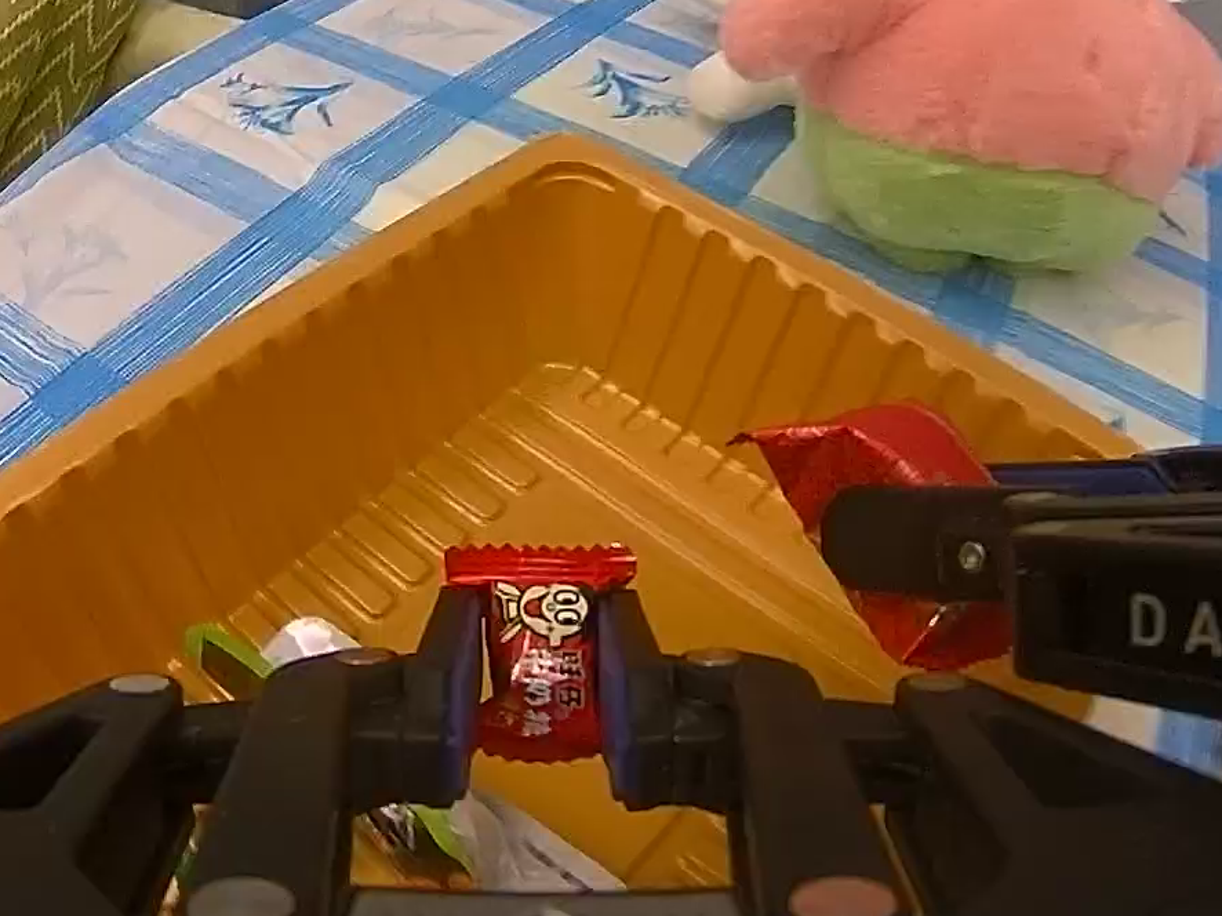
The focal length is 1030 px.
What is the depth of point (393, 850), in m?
0.20
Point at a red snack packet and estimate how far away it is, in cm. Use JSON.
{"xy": [544, 716], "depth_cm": 13.8}
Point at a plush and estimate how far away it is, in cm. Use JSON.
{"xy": [988, 62], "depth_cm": 30.5}
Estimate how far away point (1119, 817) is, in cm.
6.4
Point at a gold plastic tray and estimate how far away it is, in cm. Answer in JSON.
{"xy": [544, 355], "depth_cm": 33.0}
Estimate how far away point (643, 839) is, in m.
0.22
